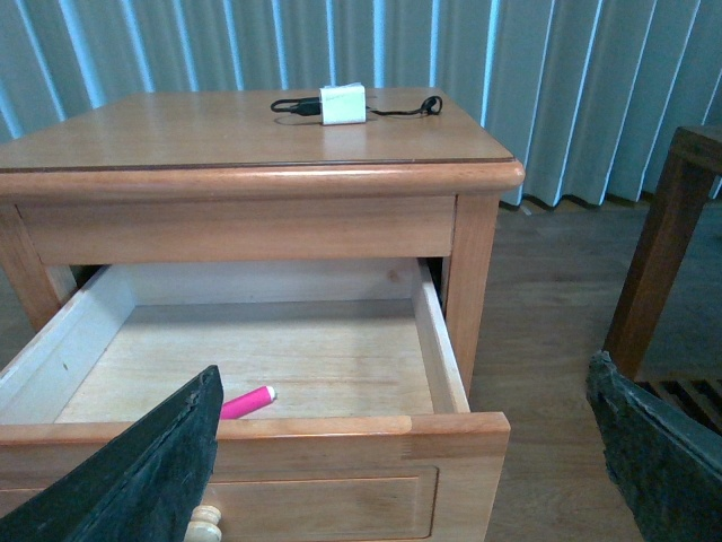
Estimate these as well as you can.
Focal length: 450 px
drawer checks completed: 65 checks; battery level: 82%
**Question:** I want to know how far the pink marker at (247, 403) is from the camera. Report lengths in m.
**Answer:** 0.391m

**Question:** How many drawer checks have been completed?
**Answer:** 65 drawer checks have been completed.

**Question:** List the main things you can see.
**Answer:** Wooden table, open drawer, pink cylinder, white block, black cable, curtain, gripper fingers.

**Question:** Please determine how far apart the pink marker at (247, 403) and the point at (631, 340) are. Report lengths in m.
**Answer:** 0.618m

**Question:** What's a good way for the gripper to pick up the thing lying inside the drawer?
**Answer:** Grip it across its narrow middle.

**Question:** distance between the open drawer at (340, 350) and the point at (443, 248), in m?
**Answer:** 0.149m

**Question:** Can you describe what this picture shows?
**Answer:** A gripper faces a wooden table whose open drawer holds a small pink cylinder, with a white block and a black cable on the tabletop and a pleated curtain behind.

